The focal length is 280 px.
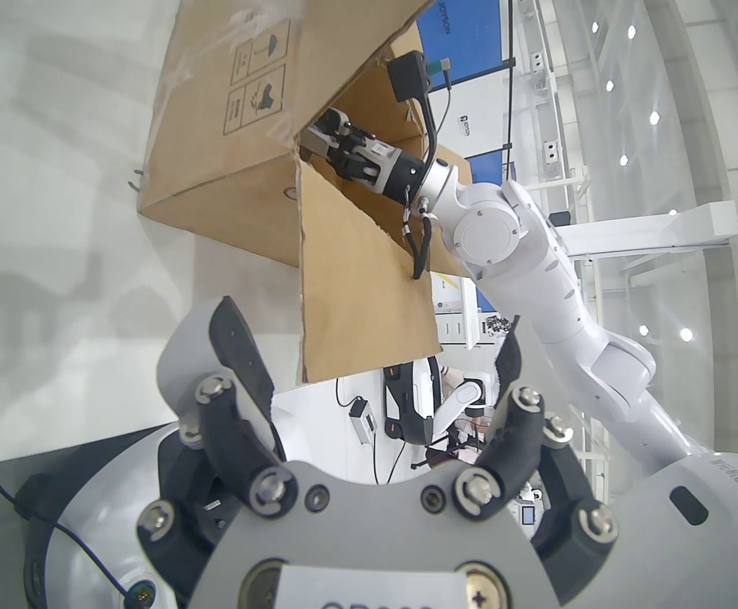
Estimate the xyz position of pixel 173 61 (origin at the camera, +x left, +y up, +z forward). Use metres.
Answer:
(0.178, 0.212, 0.222)

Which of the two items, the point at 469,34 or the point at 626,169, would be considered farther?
the point at 626,169

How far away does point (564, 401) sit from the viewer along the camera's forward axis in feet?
0.28

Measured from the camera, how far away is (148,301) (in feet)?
0.71

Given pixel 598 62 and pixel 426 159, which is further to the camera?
pixel 598 62

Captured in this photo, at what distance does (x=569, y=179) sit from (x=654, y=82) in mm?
1904

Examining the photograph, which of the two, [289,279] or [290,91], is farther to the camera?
[289,279]

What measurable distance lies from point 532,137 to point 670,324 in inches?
165.63

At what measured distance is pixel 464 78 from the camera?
2.65 metres

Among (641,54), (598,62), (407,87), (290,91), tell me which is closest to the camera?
(290,91)

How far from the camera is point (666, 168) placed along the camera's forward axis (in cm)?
378.7

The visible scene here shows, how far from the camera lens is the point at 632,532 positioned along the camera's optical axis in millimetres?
291

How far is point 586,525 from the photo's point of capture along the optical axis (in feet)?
0.19

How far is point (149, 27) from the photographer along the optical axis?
218 mm

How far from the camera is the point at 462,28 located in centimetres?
214.8

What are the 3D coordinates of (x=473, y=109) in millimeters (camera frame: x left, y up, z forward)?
(-1095, 2218, 3038)

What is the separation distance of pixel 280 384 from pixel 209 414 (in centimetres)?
28.5

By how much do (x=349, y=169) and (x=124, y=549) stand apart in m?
0.62

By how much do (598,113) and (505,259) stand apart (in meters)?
7.00

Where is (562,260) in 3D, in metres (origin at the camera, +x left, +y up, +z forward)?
(-0.213, 0.051, 0.310)

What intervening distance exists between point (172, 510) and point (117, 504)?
0.54m

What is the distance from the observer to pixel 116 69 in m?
0.20

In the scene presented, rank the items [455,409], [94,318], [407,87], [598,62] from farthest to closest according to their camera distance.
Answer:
[598,62]
[455,409]
[407,87]
[94,318]
